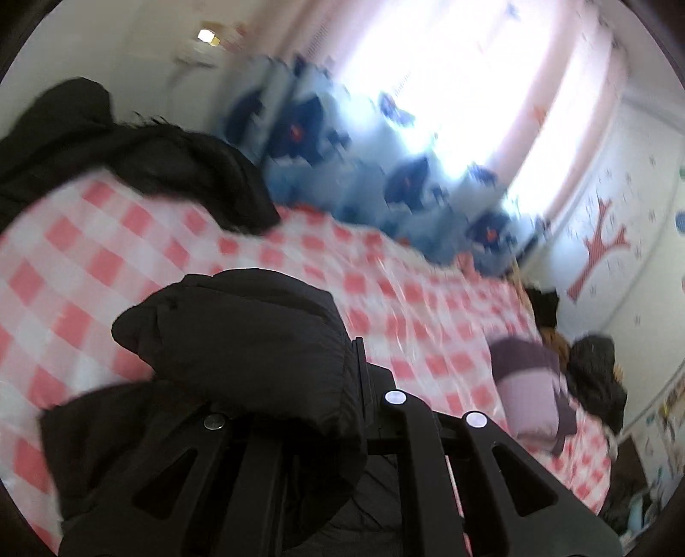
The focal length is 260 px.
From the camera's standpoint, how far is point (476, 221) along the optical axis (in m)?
1.02

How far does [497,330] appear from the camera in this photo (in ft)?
2.65

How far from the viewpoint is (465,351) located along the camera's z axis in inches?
27.27

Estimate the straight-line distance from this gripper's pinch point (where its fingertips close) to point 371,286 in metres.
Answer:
0.57

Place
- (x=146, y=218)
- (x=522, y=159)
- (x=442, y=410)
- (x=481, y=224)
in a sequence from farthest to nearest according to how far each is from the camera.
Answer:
(x=481, y=224)
(x=522, y=159)
(x=442, y=410)
(x=146, y=218)

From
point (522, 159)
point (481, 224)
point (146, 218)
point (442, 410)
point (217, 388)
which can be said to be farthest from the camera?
point (481, 224)

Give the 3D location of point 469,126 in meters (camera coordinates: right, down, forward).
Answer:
(0.459, -0.538, 0.737)

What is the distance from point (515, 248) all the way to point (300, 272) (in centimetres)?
110.7

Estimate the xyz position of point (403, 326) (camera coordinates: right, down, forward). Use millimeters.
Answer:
(163, 120, 657)

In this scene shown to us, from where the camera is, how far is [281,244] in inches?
26.38

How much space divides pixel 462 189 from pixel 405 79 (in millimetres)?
473

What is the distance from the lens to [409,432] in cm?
6.6

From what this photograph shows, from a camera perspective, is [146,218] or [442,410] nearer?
[146,218]

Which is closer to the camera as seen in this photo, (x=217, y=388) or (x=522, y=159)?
(x=217, y=388)

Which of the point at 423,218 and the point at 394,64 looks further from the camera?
the point at 423,218

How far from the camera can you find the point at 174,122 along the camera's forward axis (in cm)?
54.1

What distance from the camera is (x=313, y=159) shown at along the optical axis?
744mm

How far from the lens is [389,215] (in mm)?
934

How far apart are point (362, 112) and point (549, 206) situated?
1084mm

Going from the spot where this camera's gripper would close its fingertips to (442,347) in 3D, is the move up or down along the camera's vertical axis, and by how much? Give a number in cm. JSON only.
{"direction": "down", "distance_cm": 15.6}

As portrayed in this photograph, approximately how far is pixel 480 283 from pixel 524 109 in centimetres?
79.1

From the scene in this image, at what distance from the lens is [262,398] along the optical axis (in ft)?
0.23

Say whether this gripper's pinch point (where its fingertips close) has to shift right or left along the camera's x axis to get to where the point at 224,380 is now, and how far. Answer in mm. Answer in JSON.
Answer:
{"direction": "left", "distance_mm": 35}

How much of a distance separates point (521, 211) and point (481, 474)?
132.5 centimetres

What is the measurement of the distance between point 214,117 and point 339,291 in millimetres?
597

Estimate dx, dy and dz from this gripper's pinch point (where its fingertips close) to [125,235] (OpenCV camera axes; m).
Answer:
(-0.376, -0.112, 0.216)

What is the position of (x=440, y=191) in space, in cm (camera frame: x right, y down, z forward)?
(37.5, -32.6, 89.8)
